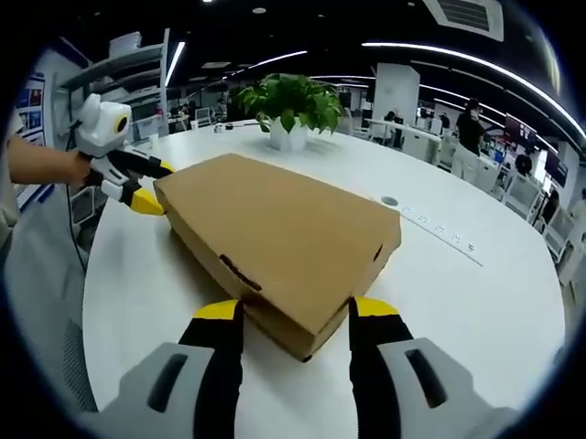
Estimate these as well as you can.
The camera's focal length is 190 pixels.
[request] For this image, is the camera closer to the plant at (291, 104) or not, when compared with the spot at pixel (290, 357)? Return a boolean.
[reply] False
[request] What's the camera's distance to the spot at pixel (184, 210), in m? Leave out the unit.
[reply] 0.167
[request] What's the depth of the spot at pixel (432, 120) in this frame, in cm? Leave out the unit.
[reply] 359.6
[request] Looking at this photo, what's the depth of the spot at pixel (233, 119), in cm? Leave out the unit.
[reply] 270.5
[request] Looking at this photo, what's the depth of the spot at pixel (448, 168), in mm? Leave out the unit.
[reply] 2050
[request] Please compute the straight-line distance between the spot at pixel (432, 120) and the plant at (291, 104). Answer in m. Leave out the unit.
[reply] 5.187
